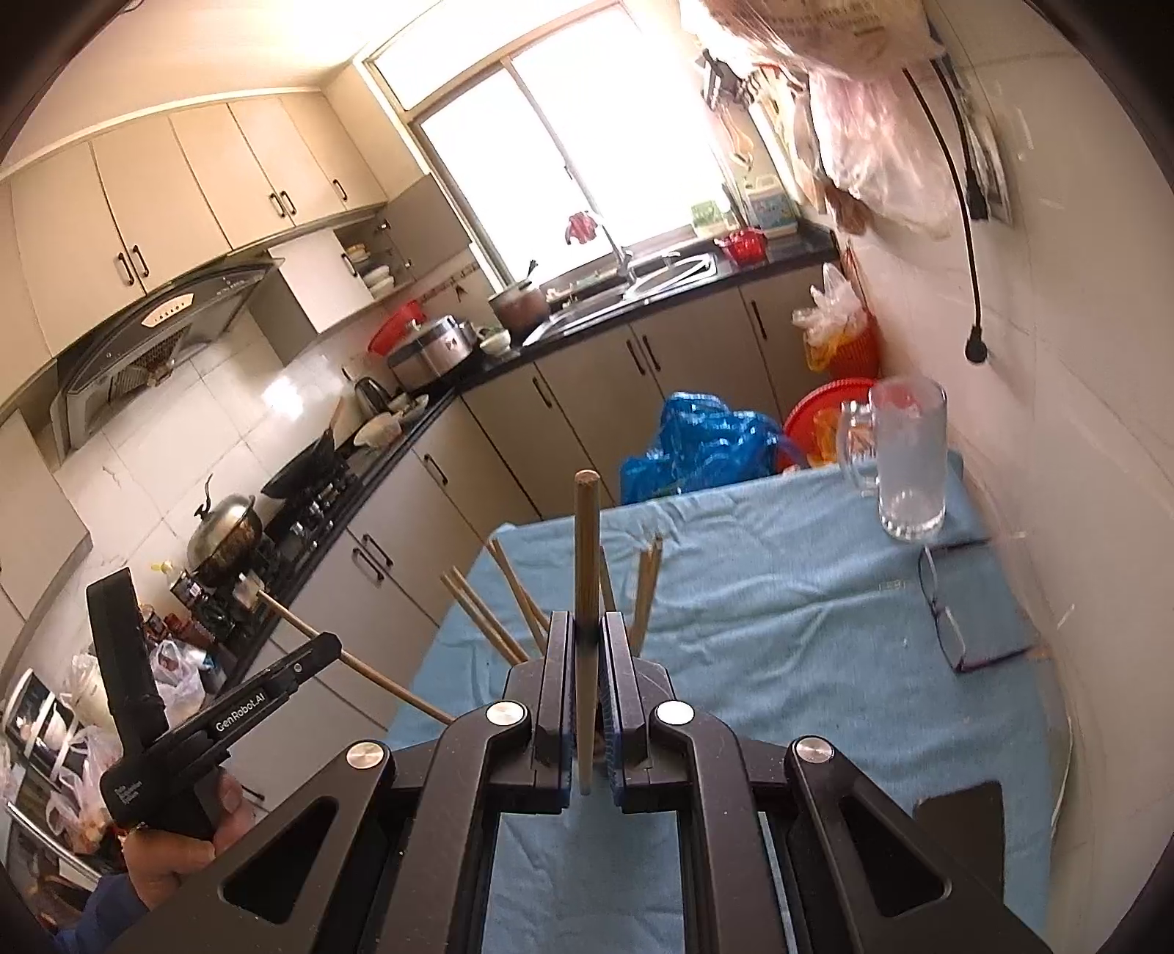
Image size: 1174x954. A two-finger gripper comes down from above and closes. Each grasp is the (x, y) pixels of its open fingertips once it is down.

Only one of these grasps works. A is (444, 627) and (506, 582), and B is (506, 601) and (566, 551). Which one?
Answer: A

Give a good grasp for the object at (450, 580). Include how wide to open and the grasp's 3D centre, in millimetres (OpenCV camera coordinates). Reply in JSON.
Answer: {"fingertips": [[448, 630], [506, 587]], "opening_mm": 55, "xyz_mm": [-75, 75, 321]}

